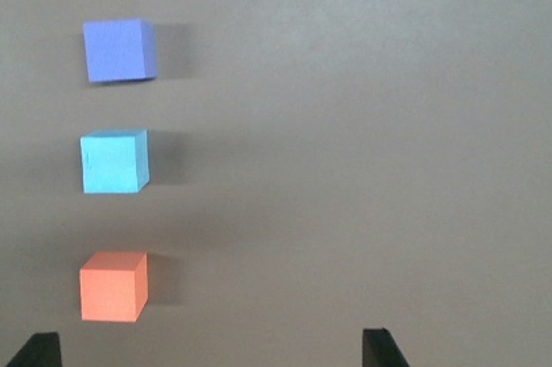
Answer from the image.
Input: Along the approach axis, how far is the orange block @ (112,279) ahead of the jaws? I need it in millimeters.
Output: approximately 394 millimeters
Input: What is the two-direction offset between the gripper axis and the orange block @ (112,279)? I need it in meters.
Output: left by 0.134 meters; down by 0.128 meters
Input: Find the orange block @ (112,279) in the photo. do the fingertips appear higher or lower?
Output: lower
